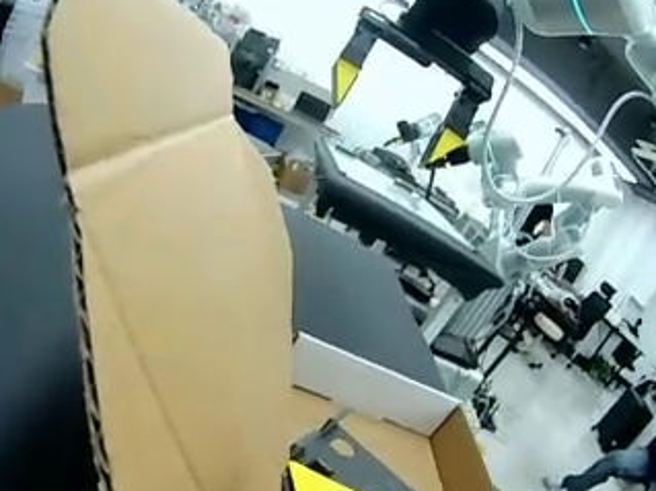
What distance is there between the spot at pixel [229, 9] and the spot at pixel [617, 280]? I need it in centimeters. Approximately 608.2 centimeters.
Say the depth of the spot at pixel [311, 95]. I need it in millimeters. About 4514 millimeters from the camera.
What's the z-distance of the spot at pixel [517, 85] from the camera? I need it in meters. The camera is 4.662 meters from the spot at pixel [517, 85].
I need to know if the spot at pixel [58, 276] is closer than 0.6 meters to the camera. Yes
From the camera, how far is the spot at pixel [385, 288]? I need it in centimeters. It's about 57.7 centimeters away.
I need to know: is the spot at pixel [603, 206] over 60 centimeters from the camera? Yes
